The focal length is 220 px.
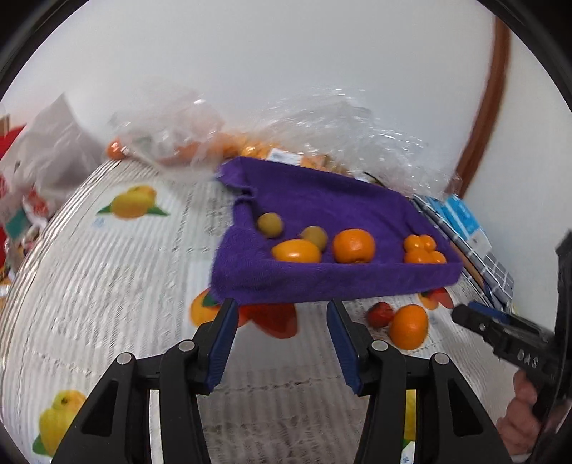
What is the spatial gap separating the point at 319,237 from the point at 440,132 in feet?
2.032

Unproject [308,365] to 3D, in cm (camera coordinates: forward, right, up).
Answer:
(13.8, 1.8, -8.2)

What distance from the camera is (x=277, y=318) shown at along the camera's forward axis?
0.529 ft

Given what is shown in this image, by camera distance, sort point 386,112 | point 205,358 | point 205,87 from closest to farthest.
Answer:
1. point 205,358
2. point 205,87
3. point 386,112

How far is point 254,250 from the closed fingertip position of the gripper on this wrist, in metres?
0.042

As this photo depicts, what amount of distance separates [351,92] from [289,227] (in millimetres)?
386

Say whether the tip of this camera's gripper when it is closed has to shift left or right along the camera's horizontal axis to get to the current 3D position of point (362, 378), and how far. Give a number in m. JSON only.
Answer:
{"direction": "right", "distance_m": 0.029}

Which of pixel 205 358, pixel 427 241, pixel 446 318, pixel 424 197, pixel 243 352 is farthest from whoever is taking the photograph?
pixel 424 197

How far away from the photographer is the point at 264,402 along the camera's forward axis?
4.34 inches

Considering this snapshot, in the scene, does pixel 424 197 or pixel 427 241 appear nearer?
pixel 427 241

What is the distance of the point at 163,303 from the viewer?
141 mm

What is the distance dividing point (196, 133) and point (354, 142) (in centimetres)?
34.8

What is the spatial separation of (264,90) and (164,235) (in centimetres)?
35.9

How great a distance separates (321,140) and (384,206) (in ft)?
0.603

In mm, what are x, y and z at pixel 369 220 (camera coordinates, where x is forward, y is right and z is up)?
(324, 137, 44)

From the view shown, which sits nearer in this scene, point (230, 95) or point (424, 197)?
point (230, 95)

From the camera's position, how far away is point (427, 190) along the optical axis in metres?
0.492

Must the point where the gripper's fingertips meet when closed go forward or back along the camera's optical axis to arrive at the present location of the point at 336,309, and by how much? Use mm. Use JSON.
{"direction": "back", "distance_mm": 28}

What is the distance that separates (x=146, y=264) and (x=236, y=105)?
36.9 centimetres

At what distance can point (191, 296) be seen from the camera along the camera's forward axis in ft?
0.502

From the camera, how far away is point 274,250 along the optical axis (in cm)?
18.2

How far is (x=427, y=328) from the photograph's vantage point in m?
0.152

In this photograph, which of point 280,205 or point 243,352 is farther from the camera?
point 280,205

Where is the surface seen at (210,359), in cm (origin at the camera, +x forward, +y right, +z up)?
(7.0, -2.6, -4.1)

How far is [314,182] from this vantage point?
335 mm

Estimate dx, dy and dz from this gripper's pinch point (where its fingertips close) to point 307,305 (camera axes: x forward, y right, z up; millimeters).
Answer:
(48, 22, -13)

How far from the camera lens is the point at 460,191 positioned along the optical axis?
574mm
